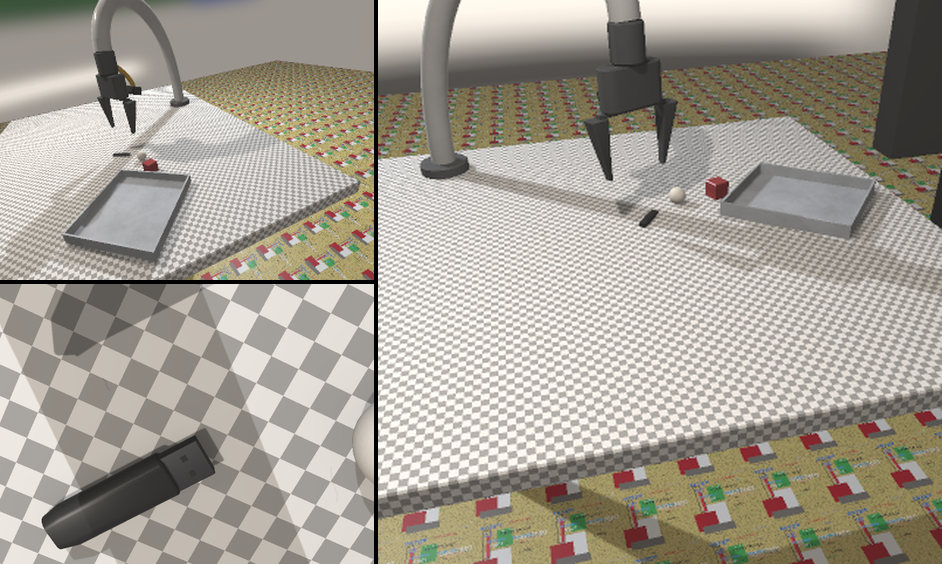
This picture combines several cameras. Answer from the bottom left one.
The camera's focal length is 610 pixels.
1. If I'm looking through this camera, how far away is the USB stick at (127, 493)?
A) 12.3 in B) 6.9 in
B
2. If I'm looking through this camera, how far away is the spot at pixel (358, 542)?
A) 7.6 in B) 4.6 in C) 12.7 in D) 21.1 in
A
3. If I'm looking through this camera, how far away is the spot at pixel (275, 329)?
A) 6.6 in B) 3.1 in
A
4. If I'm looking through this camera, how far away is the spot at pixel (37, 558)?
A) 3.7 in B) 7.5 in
B
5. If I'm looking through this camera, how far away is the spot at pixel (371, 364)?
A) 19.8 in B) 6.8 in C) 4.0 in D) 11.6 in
B
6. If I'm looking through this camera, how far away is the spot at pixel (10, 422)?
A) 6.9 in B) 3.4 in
A
